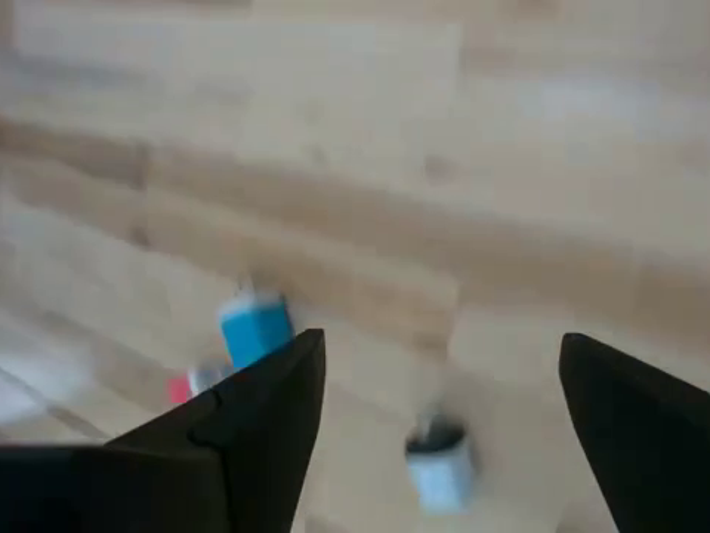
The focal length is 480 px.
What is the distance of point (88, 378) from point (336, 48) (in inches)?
14.69

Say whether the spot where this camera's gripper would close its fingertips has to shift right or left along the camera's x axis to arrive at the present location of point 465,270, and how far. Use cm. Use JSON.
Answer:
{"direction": "right", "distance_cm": 3.9}

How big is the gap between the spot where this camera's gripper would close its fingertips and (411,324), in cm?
17.3

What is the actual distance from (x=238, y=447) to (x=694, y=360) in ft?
0.722

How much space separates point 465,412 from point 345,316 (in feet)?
0.304

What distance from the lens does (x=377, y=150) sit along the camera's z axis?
0.914ft

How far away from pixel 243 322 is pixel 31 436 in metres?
0.380

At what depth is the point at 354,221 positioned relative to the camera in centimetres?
29.2

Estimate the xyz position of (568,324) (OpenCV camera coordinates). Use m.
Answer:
(0.107, 0.029, 0.232)

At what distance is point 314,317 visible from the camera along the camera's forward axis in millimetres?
317

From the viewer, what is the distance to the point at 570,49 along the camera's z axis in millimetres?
219

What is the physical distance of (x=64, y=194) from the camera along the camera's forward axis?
17.73 inches

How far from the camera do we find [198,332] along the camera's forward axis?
37.6 centimetres

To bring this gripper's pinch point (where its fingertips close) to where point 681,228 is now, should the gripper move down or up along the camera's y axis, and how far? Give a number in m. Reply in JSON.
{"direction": "up", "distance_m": 0.036}

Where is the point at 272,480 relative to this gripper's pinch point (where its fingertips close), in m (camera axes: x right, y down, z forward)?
(-0.034, 0.014, -0.031)

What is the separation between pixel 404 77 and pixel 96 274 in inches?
12.76

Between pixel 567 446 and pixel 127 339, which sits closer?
pixel 567 446

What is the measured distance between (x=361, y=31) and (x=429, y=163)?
0.087 m

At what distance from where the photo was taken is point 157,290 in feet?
1.303

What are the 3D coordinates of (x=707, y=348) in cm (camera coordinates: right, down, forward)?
(15.8, 3.7, 20.0)

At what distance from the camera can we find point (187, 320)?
382 mm

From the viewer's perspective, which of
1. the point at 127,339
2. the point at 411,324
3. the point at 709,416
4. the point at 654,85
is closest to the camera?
the point at 709,416

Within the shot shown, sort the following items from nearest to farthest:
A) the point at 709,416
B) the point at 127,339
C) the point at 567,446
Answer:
the point at 709,416 < the point at 567,446 < the point at 127,339

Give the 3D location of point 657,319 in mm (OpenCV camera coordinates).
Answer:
(140, 24, 210)

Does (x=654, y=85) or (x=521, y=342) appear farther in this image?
(x=521, y=342)

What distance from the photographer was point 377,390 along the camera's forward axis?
0.972 ft

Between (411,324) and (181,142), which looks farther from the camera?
(181,142)
